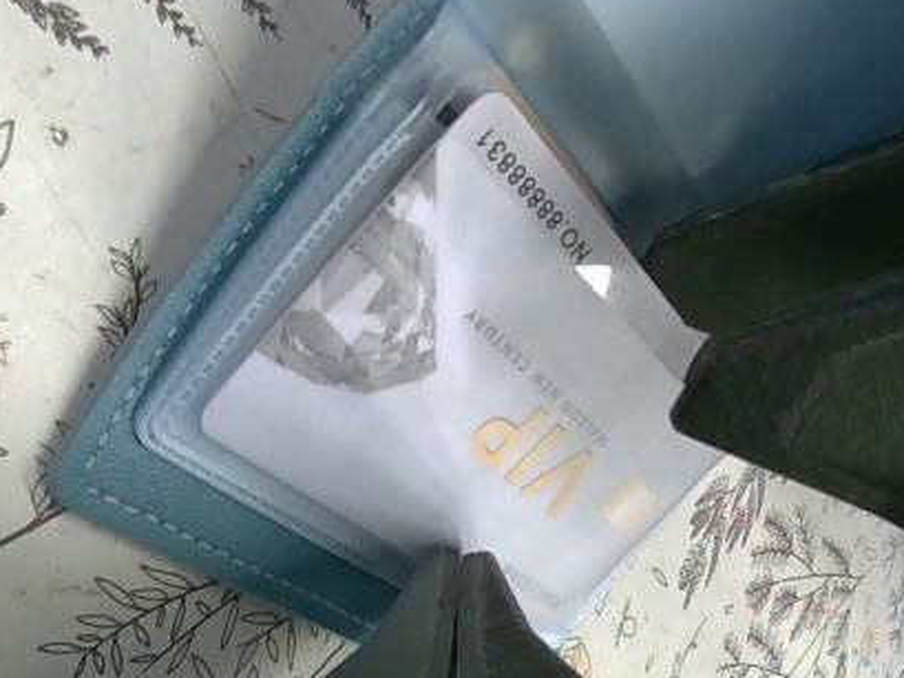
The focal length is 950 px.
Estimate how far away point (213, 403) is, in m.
0.11
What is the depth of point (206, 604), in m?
0.13
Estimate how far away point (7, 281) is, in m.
0.10
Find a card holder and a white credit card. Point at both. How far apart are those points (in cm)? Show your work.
Card holder: at (712, 47), depth ~ 13.0 cm
White credit card: at (452, 394), depth ~ 13.1 cm
Difference across the image ~ 5.9 cm
Depth difference = 13.1 - 13.0 = 0.1 cm
Total distance = sqrt(difference across the image**2 + depth difference**2) = sqrt(5.9**2 + 0.1**2) = 5.9 cm
